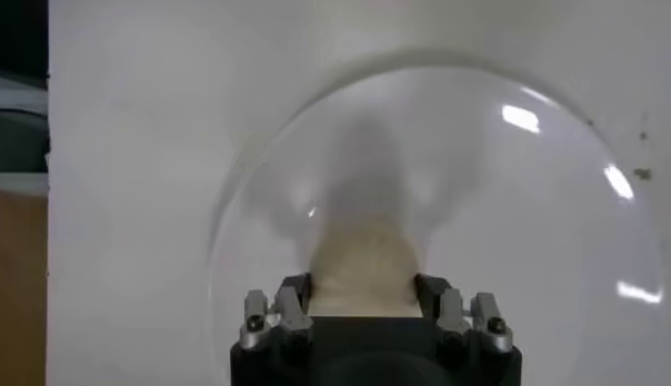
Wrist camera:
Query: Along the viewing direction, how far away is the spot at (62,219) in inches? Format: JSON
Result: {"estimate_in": 10.6}
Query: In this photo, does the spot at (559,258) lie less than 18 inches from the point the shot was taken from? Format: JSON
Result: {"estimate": true}
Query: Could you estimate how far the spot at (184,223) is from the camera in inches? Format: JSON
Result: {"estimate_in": 10.7}
